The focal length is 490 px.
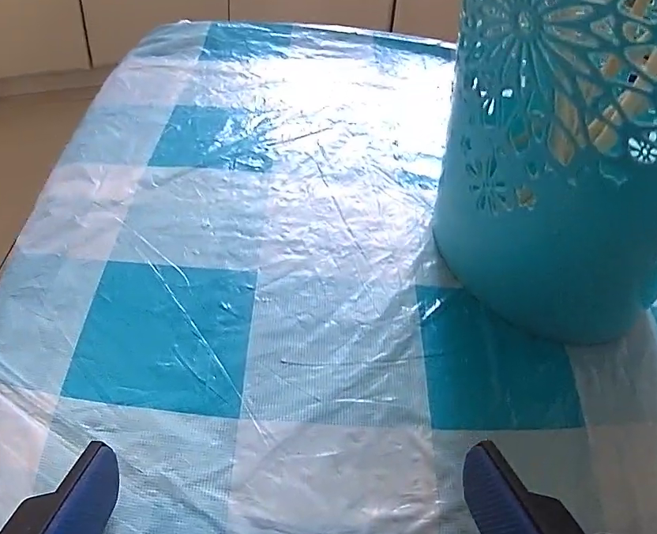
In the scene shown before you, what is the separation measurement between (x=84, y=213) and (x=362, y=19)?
1011mm

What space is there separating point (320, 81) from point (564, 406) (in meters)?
0.214

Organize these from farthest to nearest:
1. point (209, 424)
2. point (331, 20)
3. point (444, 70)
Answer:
point (331, 20) → point (444, 70) → point (209, 424)

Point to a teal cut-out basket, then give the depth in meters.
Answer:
(608,103), 0.098 meters

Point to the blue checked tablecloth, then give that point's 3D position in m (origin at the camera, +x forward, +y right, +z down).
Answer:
[260, 246], at (0.178, -0.025, -0.008)

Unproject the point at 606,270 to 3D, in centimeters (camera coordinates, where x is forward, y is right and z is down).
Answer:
(13.1, 8.5, -0.1)

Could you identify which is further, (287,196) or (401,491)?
(287,196)

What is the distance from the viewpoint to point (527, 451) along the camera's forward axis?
13.1 centimetres

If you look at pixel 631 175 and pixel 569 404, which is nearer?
pixel 631 175

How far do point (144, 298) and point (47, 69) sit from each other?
1.265 m

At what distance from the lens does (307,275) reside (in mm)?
170

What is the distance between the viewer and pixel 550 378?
0.150m

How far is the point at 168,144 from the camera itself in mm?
216

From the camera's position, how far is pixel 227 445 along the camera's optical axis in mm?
124

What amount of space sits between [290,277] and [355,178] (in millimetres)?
65

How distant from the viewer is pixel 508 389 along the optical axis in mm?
146

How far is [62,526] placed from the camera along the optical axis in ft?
0.237

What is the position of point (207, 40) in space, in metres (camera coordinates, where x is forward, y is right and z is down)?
(0.294, -0.077, -0.153)

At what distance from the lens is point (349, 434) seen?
0.131 meters
